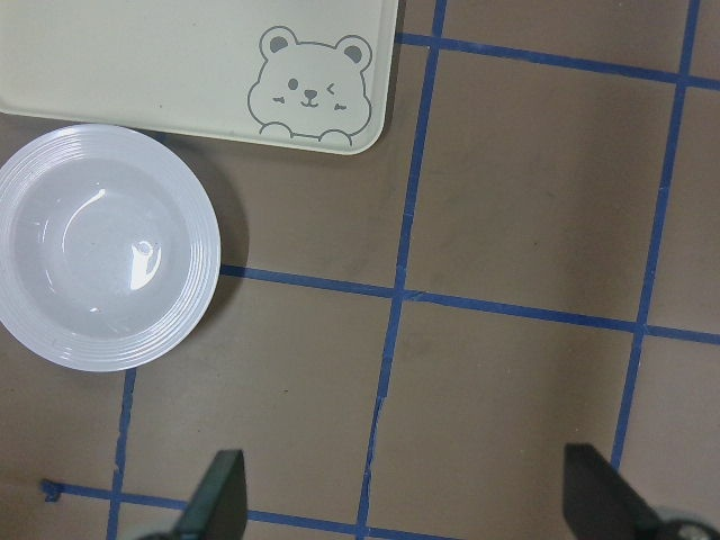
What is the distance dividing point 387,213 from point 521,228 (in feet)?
0.423

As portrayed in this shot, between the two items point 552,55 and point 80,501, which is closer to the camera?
point 552,55

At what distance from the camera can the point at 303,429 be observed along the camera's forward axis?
51.6 centimetres

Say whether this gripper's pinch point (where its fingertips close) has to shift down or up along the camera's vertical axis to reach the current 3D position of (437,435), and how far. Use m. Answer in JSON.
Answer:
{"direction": "down", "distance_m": 0.106}

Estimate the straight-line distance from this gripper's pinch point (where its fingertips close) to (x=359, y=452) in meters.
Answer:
0.378

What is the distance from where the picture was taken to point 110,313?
0.498m

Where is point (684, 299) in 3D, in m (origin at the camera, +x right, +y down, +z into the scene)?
(0.312, 0.029, 0.505)

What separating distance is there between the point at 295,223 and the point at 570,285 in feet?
0.891

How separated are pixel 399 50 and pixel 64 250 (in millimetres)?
368

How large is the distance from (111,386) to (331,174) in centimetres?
29.9

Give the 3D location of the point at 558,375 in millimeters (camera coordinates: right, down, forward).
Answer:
(192, 103, 511)

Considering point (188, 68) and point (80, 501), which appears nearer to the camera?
point (188, 68)

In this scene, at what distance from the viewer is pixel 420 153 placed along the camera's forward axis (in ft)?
1.622

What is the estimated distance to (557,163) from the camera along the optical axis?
0.495m

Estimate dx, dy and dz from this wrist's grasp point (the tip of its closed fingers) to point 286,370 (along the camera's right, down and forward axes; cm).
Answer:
(-8.6, 4.1, 35.1)

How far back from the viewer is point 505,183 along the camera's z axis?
1.630 feet

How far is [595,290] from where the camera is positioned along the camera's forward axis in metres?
0.505

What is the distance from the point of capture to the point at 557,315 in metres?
0.507

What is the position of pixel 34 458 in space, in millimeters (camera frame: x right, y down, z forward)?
(-328, 188, 520)

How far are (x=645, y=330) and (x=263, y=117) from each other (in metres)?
0.419

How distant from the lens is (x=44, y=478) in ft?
1.710

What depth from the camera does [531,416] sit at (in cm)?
51.5

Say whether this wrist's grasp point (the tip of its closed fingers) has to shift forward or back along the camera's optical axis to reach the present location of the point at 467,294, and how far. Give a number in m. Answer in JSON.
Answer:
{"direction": "forward", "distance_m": 0.345}

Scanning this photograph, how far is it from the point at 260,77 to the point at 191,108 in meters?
0.071
